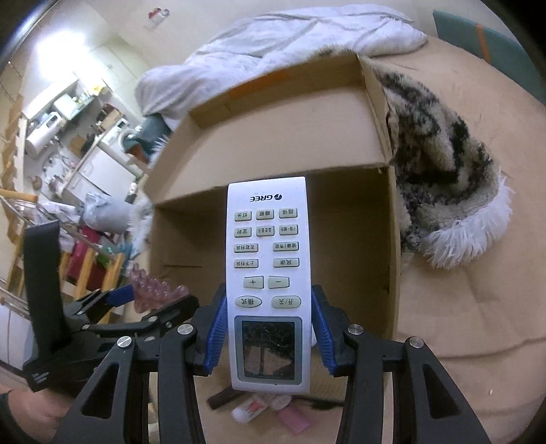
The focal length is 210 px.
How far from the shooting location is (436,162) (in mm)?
182

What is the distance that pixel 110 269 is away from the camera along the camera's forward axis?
4.069ft

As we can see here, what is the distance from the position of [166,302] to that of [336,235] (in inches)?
7.91

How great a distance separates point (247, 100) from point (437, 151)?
0.271 metres

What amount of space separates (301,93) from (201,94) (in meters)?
0.314

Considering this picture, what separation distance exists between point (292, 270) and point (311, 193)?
0.398 ft

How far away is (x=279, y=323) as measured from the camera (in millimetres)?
93

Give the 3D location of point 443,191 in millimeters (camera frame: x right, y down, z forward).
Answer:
(227, -60, 204)

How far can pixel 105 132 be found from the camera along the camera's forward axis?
190.5 centimetres

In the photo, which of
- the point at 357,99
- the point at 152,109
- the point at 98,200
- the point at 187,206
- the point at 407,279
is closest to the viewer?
the point at 357,99

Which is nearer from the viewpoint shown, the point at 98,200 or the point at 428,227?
the point at 428,227

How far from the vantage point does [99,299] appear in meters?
0.148

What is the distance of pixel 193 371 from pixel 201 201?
20.8cm

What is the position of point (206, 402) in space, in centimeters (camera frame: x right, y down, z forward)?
(-10.0, 25.5, 23.7)

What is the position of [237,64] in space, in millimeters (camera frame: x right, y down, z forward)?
(-157, -784, 709)

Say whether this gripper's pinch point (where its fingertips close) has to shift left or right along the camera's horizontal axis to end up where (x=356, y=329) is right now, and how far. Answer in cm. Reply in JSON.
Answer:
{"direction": "right", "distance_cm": 3.2}

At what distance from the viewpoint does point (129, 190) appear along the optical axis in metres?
2.222

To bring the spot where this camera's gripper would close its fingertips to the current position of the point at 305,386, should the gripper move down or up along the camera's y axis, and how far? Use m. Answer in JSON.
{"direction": "down", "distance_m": 0.037}

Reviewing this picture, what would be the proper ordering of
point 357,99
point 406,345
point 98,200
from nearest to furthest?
point 406,345
point 357,99
point 98,200

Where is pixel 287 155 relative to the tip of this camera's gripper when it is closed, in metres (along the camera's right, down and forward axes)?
(0.013, -0.109, 0.049)

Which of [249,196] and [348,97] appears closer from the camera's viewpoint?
[249,196]

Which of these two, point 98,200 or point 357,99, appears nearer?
point 357,99

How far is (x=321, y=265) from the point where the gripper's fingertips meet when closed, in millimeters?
130

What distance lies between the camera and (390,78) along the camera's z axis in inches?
6.76

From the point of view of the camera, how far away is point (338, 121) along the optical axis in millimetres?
176

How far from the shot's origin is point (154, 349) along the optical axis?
63 millimetres
